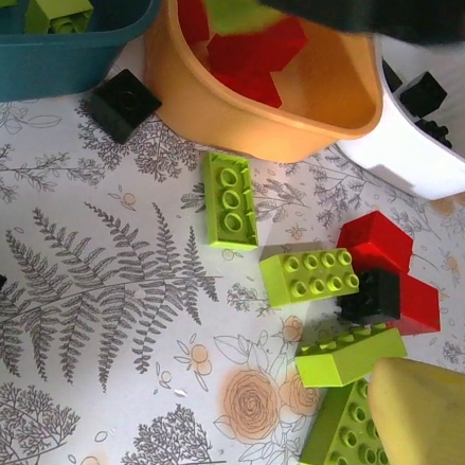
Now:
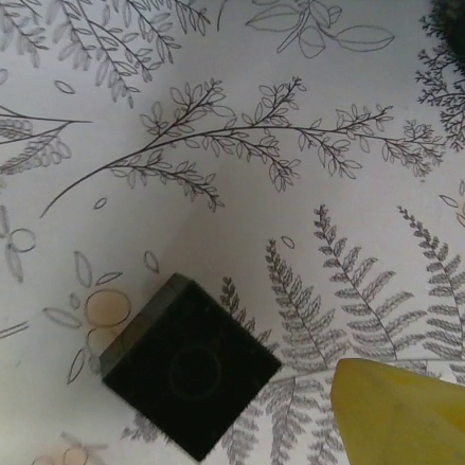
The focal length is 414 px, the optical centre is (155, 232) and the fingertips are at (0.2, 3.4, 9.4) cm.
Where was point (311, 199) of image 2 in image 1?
[29, 205]
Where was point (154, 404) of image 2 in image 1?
out of view
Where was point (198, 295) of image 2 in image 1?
out of view
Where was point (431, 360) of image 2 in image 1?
[126, 283]
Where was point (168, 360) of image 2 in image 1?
out of view
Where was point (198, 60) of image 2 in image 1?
out of view
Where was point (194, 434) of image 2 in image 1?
out of view
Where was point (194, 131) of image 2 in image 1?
out of view
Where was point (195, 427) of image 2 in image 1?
out of view
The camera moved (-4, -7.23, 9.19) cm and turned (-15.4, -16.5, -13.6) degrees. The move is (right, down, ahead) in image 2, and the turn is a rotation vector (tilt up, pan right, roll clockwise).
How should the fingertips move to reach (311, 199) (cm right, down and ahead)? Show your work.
Same point in image 1: (29, 205)
Lens distortion: small
Without the rotation = (29, 205) rotated by (15.4, 16.5, 13.6) degrees = (171, 76)
Shift in x = 171 - 311 = -140 px
Pixels from centre = 171 - 155 = 16 px
Depth = (focal length × move right - pixels from centre × move ahead) / shift = (414 × (-4) - 16 × 9.19) / (-140) = (-1656 - 147.04) / (-140) = -1803.04 / (-140) = 12.9 cm
Right of the camera = (x - centre x) × depth / focal length = (311 - 155) × 12.9 / 414 = 4.9 cm
Down from the camera = (y - centre y) × depth / focal length = (199 - 232) × 12.9 / 414 = -1.0 cm
Offset = (right, down, depth) - fingertips = (4.9, -1.0, 12.9) - (0.2, 3.4, 9.4) = (4.7, -4.4, 3.5) cm
Between the fingers? no
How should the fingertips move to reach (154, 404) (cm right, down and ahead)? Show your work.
Same point in image 1: out of view, so can't triangulate
Depth ≈ 9.6 cm
Right of the camera = (x - centre x) × depth / focal length = (154 - 155) × 9.6 / 414 = 0.0 cm
Down from the camera = (y - centre y) × depth / focal length = (404 - 232) × 9.6 / 414 = 4.0 cm
Offset = (right, down, depth) - fingertips = (0.0, 4.0, 9.6) - (0.2, 3.4, 9.4) = (-0.2, 0.6, 0.2) cm
Between the fingers? yes
